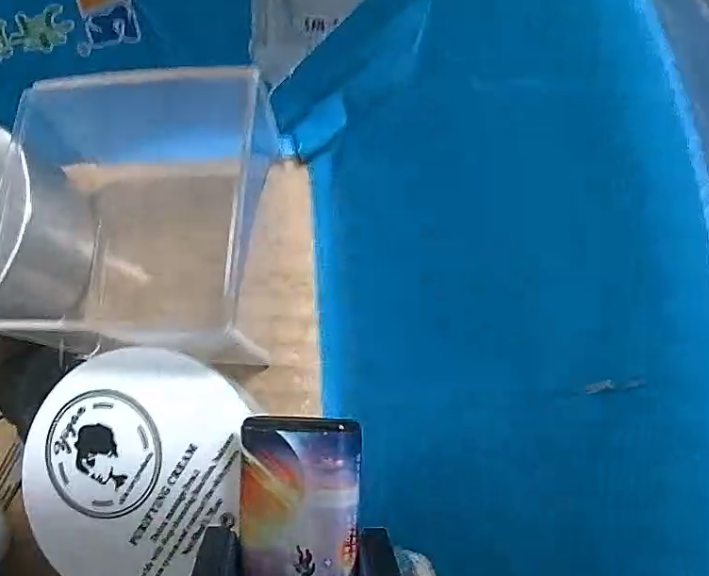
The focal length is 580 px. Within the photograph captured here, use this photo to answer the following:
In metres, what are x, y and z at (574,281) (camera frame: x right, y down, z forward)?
(0.038, -0.002, 0.096)

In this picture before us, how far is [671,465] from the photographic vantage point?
7.4 cm

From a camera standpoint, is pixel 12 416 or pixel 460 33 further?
pixel 12 416

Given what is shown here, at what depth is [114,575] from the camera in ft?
0.386

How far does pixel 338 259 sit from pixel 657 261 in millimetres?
107

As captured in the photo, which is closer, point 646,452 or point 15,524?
point 646,452

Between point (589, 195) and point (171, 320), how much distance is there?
0.416 ft

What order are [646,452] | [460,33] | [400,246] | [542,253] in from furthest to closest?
[400,246], [460,33], [542,253], [646,452]

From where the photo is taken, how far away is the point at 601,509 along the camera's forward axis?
83mm

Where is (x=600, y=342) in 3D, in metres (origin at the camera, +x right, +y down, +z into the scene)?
(0.041, 0.008, 0.090)

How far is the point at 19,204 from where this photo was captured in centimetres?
13.3

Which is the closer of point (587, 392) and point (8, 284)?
point (587, 392)

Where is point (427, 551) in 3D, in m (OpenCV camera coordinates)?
(0.018, 0.059, 0.122)

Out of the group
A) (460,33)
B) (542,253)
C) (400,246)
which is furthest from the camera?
(400,246)

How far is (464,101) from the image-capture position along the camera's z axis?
0.127m

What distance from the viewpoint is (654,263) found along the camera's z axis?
0.082 metres

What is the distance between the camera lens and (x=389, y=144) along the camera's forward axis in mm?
154

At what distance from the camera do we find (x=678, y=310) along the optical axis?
0.077 m

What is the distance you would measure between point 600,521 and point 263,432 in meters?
0.063

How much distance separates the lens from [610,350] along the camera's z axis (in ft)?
0.288

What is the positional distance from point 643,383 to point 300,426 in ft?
0.204

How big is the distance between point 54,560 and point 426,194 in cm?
13.0

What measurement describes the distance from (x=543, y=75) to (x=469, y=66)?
0.081 feet
